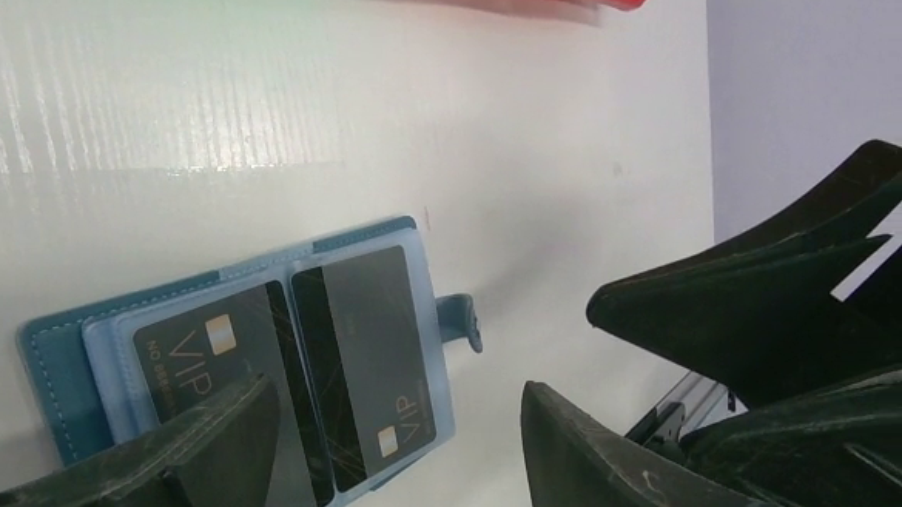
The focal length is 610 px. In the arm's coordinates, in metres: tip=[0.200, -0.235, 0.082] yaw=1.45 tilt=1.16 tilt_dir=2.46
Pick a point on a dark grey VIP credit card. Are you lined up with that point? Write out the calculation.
Dark grey VIP credit card: pixel (360, 332)
Spot straight below the gripper: (224, 369)
Offset right in the picture ≈ 0.055 m
Offset up in the picture ≈ 0.012 m
Picture right, in the arm's axes = (cos(yaw), sin(yaw)) = (cos(1.45), sin(1.45)) = (0.121, 0.993)
Picture up, in the arm's axes = (-sin(yaw), cos(yaw)) = (-0.993, 0.121)
Move = offset right * picture right + offset up * picture up = 0.055 * (0.121, 0.993) + 0.012 * (-0.993, 0.121) = (-0.005, 0.056) m
New position = tip + move = (0.200, -0.235) + (-0.005, 0.056) = (0.195, -0.179) m
Distance to move = sqrt((-0.005)^2 + 0.056^2) = 0.056 m
Lined up (within 0.02 m)? 0.056 >= 0.02, so no
